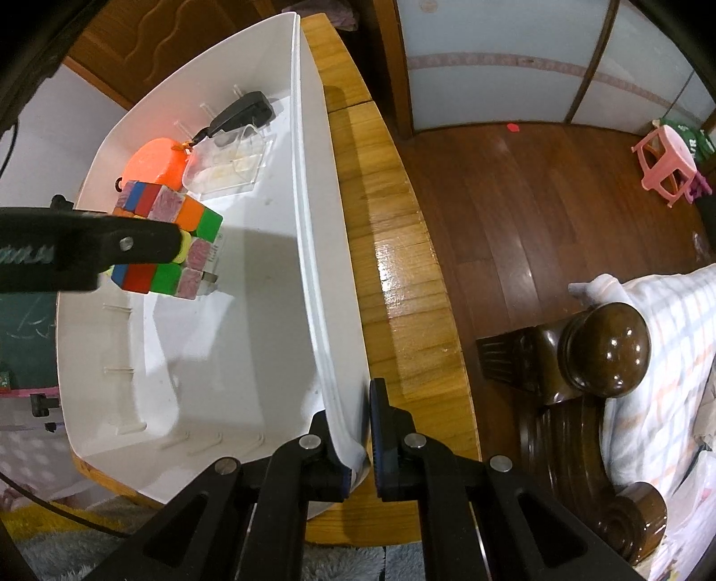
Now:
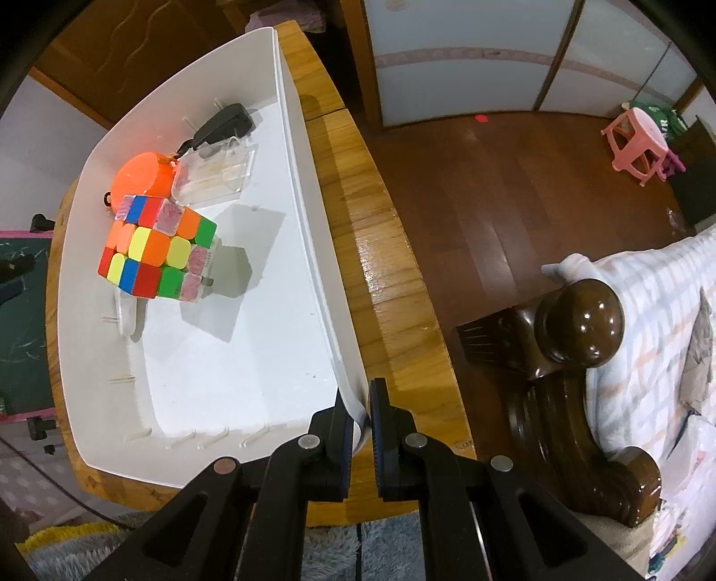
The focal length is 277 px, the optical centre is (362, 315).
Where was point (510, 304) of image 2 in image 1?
[534, 323]
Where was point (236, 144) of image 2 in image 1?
[253, 133]
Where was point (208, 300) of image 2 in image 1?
[211, 297]
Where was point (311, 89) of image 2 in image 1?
[336, 80]
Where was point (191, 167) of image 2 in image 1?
[205, 155]
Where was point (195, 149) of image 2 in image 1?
[211, 136]
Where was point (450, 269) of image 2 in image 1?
[474, 280]
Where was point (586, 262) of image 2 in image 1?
[616, 283]
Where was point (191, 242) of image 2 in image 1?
[192, 234]
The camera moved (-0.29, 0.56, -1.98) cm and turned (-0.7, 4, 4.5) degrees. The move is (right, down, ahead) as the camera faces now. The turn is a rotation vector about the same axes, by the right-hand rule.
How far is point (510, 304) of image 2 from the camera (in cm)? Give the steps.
In image 1: (534, 323)
Lens distortion: too large to triangulate
Estimated depth ~ 77.3 cm
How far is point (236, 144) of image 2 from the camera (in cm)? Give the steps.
In image 1: (253, 133)
Lens distortion: too large to triangulate
Estimated depth ~ 18.6 cm
